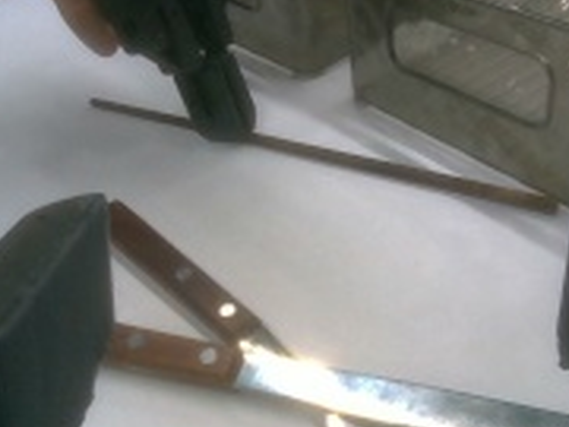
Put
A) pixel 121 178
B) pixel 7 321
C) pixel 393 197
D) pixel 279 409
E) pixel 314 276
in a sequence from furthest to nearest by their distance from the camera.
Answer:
pixel 121 178
pixel 393 197
pixel 314 276
pixel 279 409
pixel 7 321

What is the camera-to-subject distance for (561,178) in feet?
0.88

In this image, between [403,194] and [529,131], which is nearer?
[529,131]

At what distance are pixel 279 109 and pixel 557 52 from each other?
0.505ft

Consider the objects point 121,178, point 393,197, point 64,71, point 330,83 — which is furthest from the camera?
point 64,71

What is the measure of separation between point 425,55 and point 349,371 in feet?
0.51

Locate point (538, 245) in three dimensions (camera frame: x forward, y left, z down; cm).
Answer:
(26.3, -9.7, 1.2)

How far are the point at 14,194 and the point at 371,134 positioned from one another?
17.4 centimetres

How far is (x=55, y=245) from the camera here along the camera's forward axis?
0.08m

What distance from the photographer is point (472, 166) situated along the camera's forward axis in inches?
11.94

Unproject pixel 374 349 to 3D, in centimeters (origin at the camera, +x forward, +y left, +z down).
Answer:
(23.5, -3.0, 4.6)

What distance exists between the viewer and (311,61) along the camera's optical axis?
373mm

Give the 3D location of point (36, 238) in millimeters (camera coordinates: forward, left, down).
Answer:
(84, 30, 3)

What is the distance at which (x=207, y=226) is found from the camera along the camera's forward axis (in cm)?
29.4

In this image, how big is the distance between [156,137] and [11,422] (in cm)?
29.1

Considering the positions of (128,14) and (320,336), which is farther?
(128,14)

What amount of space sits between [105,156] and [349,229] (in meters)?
0.14

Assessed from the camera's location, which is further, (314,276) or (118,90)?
(118,90)

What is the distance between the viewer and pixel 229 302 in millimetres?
244

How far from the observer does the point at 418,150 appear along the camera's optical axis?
317 millimetres

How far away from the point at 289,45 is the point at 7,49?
20.3 centimetres

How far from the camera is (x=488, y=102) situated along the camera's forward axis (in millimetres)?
284

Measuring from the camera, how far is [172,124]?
0.36m
